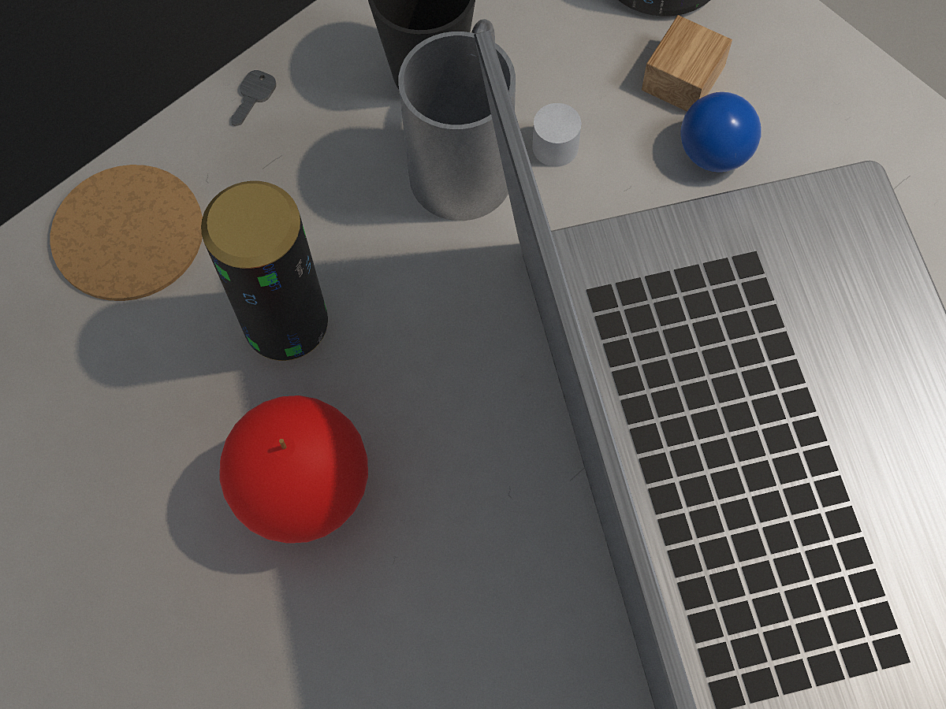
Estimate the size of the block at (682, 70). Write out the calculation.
True size ≈ 5.4 cm
Edges: (668, 101), (703, 27)
Apparent size = √((703 - 668)² + (101 - 27)²) = 82 px
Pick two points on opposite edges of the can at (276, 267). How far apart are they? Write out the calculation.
True size ≈ 5.0 cm
Edges: (223, 285), (310, 256)
Apparent size = √((310 - 223)² + (285 - 256)²) = 92 px
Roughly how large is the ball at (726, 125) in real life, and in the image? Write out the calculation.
True size ≈ 5.0 cm
Edges: (692, 160), (749, 103)
Apparent size = √((749 - 692)² + (160 - 103)²) = 81 px
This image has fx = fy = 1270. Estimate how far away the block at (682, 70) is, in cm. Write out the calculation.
Distance from the camera = focal length × true size / apparent size = 1270 × 5.4 / 82 = 83.6 cm
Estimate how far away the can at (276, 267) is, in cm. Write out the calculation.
Distance from the camera = focal length × true size / apparent size = 1270 × 5.0 / 92 = 69.0 cm
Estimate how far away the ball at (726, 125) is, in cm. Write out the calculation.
Distance from the camera = focal length × true size / apparent size = 1270 × 5.0 / 81 = 78.4 cm
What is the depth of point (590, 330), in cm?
78.2
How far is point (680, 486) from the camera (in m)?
0.74
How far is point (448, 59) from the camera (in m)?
0.78
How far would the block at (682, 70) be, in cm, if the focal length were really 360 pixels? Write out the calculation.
Distance from the camera = focal length × true size / apparent size = 360 × 5.4 / 82 = 23.7 cm
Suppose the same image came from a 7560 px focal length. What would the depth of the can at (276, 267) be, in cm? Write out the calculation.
Distance from the camera = focal length × true size / apparent size = 7560 × 5.0 / 92 = 410.9 cm
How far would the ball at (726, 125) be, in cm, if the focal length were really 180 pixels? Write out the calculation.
Distance from the camera = focal length × true size / apparent size = 180 × 5.0 / 81 = 11.1 cm
